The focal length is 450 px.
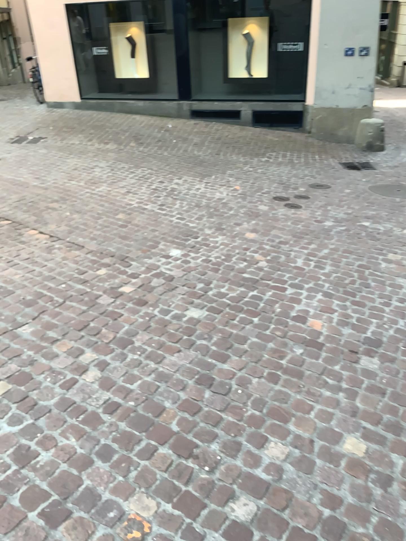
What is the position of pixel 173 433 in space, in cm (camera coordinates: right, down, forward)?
(-12, 72, 194)

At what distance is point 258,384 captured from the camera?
2.26 metres

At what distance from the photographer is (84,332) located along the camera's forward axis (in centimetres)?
264

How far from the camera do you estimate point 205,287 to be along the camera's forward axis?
3223 millimetres

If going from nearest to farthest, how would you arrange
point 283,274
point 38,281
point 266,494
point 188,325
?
1. point 266,494
2. point 188,325
3. point 38,281
4. point 283,274

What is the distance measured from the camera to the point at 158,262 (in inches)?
142

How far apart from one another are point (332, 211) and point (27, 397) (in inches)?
146

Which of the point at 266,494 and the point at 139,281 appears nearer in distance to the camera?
the point at 266,494

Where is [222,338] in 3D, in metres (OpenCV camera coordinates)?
(0.12, 0.43, 2.64)

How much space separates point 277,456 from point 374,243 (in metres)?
2.69

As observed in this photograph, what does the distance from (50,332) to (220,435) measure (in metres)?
1.22

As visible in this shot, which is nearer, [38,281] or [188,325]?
[188,325]

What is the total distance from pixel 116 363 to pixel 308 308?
52.1 inches

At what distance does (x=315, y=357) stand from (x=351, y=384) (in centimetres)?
27

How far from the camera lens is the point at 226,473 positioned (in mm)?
1765

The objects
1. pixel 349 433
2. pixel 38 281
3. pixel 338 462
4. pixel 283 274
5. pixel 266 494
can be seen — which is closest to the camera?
pixel 266 494

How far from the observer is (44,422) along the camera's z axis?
77.4 inches

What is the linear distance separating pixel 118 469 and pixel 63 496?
0.22 metres

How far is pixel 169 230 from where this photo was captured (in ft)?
14.0

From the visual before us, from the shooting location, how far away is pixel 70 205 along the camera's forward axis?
4766 mm

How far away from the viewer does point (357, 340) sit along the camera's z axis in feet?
8.69

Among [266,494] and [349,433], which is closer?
[266,494]

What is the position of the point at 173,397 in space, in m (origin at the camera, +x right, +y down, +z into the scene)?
(-0.14, 0.63, 2.15)
